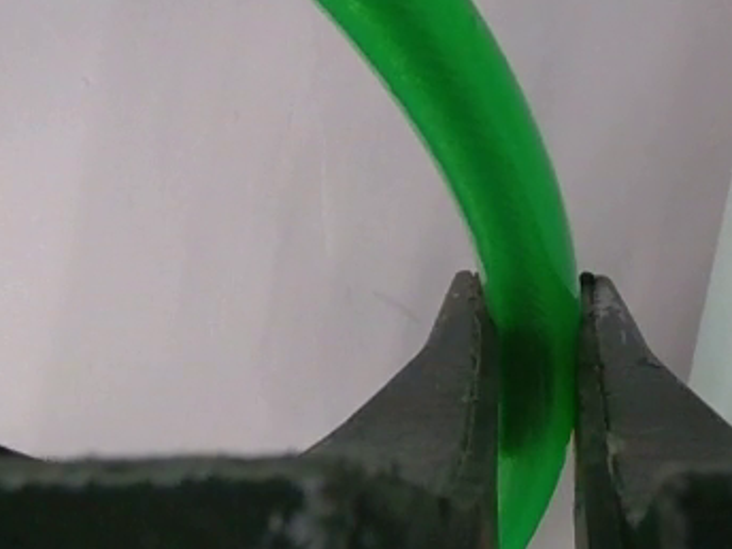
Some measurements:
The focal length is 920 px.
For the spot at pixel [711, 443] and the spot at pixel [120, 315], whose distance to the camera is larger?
The spot at pixel [120, 315]
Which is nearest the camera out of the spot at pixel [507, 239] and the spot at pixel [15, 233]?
The spot at pixel [507, 239]
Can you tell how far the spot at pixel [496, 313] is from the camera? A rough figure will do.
11 cm
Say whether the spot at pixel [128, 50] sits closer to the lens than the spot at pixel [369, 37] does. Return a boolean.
False
